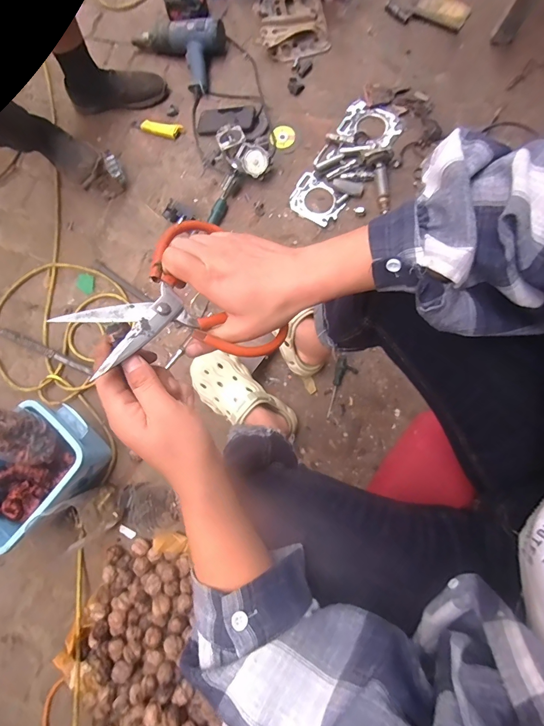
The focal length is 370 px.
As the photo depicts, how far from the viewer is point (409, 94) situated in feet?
2.757

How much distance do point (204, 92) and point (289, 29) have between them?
24.5 cm

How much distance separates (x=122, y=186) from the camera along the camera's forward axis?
91.1 centimetres

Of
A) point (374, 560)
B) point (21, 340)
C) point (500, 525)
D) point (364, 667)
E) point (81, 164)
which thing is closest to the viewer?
point (364, 667)

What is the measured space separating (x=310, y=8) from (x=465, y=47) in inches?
14.82

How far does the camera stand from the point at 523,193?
253mm

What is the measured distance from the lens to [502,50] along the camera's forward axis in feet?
2.701

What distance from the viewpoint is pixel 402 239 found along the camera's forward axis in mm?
289

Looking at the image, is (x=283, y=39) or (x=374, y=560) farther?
(x=283, y=39)

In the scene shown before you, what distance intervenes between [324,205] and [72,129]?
697mm

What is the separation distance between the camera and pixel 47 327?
90.2 cm

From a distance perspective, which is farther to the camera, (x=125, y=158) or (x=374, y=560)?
(x=125, y=158)

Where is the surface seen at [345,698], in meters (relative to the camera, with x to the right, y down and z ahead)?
(0.049, 0.224, 0.245)

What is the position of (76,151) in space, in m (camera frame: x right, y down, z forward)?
(-0.446, -0.482, 0.838)

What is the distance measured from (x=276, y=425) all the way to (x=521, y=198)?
0.546m

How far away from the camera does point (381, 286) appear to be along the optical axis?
0.315 metres

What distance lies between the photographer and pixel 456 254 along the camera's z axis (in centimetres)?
26.1

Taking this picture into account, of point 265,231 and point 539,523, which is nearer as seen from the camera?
point 539,523

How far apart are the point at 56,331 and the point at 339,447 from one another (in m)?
0.733

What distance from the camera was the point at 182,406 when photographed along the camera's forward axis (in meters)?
0.284

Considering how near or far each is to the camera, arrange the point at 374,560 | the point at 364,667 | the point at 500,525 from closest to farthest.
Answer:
the point at 364,667
the point at 374,560
the point at 500,525

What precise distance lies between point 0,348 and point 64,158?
48.5cm

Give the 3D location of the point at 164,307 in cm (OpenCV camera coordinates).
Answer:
(-9.1, -4.7, 31.1)
